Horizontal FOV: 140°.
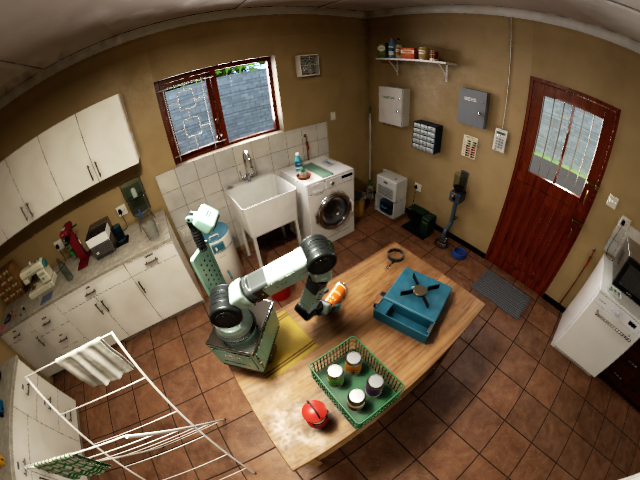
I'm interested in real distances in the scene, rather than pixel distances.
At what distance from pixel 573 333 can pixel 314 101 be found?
136.20 inches

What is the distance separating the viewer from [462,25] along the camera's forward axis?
5.262 feet

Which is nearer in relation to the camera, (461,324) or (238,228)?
(461,324)

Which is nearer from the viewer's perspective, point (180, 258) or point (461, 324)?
point (461, 324)

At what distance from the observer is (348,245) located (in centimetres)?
302.6

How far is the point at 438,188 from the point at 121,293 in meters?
3.482

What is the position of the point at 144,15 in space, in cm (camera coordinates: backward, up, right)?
(-105.1, 158.0, -123.5)

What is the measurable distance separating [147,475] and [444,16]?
15.485ft

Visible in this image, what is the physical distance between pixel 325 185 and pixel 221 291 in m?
1.943

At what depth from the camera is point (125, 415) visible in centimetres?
145.3

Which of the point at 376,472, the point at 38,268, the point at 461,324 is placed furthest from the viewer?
the point at 38,268

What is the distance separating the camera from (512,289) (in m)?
2.227

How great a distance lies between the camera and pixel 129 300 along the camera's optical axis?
187.5 centimetres

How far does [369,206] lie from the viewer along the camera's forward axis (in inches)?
143.93

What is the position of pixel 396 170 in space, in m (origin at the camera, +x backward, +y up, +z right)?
(-3.303, 0.925, 1.018)

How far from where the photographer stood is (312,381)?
97.3 centimetres

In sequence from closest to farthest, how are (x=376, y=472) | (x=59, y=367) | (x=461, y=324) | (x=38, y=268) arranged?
(x=461, y=324) → (x=376, y=472) → (x=38, y=268) → (x=59, y=367)

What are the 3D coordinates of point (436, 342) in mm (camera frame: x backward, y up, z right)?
(-1050, -467, 531)

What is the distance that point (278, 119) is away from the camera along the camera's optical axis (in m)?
2.651

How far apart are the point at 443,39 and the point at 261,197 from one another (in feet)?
8.396

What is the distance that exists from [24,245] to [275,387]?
2.813m

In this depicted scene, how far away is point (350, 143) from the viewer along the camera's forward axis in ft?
10.754

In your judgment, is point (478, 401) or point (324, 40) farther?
point (324, 40)
